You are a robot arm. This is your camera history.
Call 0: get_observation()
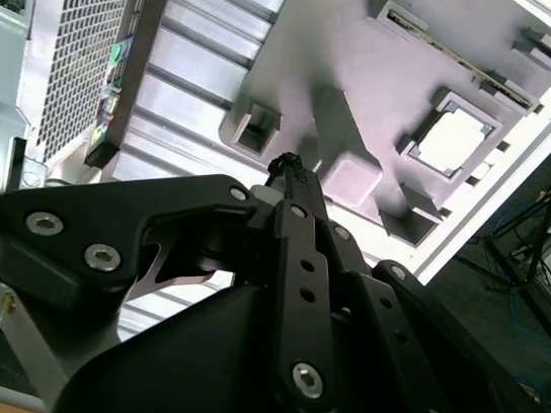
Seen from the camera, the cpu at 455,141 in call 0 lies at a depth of 34cm.
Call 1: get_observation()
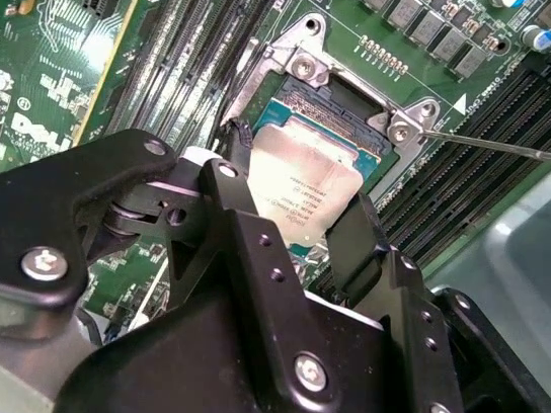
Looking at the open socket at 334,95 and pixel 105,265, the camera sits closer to the open socket at 334,95.
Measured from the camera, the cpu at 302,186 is 15cm away.
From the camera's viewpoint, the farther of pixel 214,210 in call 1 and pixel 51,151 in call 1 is pixel 51,151 in call 1.
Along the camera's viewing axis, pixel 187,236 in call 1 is 11cm out.
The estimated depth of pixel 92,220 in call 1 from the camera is 9cm.
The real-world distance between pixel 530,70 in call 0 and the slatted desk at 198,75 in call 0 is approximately 27cm.
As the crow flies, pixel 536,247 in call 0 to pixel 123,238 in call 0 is 129cm.
